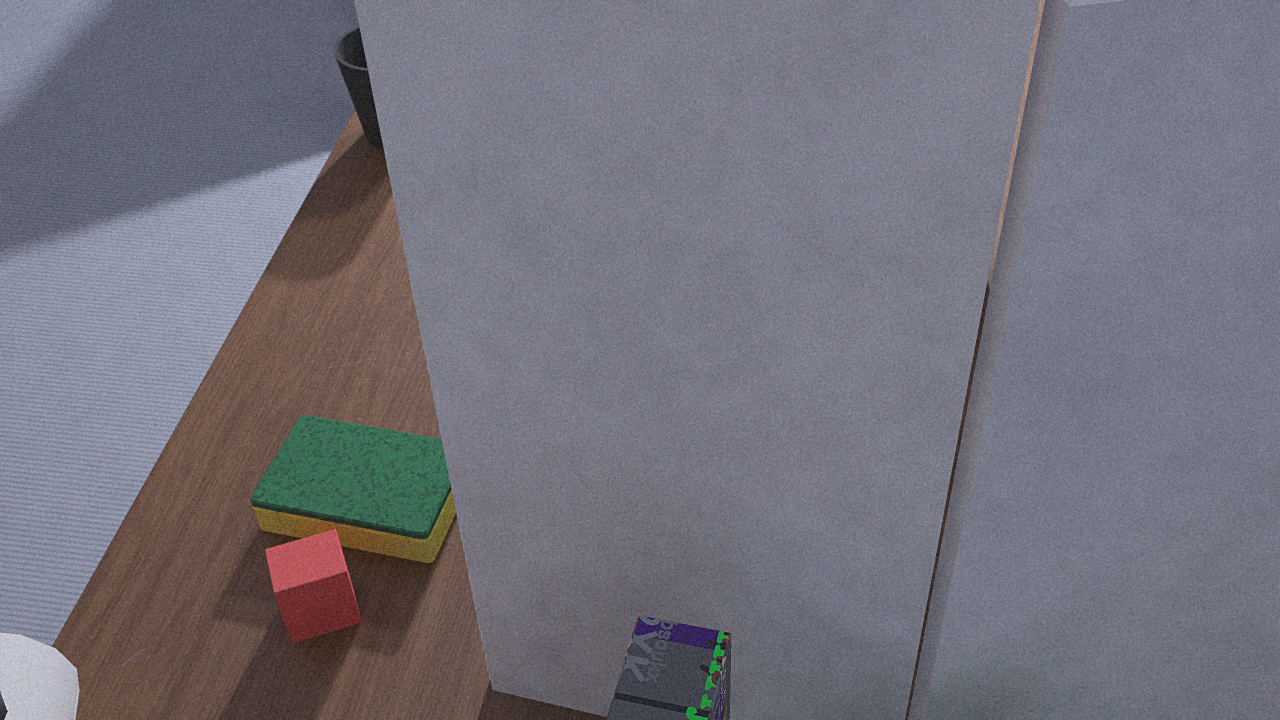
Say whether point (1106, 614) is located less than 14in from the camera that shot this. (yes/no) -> no
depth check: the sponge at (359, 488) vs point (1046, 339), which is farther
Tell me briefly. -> The sponge at (359, 488) is more distant.
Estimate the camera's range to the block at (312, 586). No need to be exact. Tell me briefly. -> That's 28in.
